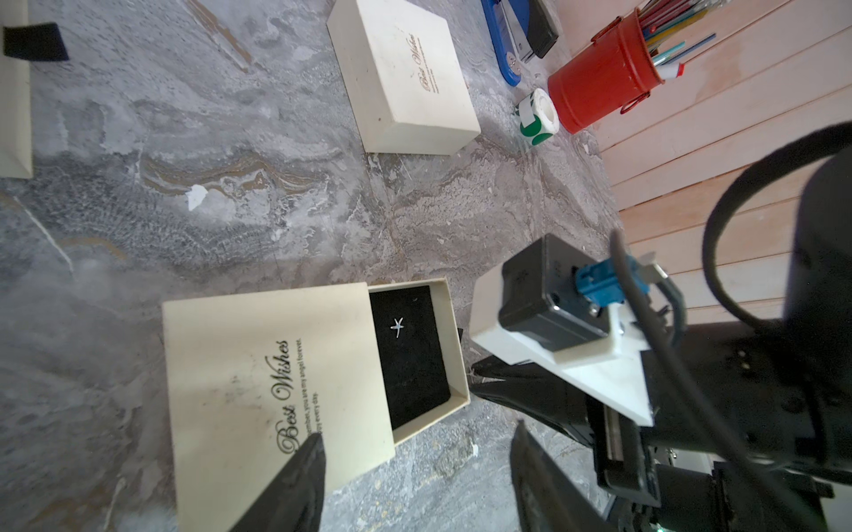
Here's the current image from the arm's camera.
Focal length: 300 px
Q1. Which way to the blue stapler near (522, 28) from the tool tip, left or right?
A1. Confirmed: right.

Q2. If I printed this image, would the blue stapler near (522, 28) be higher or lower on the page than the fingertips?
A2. In the image, the blue stapler near (522, 28) appears higher than the fingertips.

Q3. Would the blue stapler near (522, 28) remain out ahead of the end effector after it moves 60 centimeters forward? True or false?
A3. False

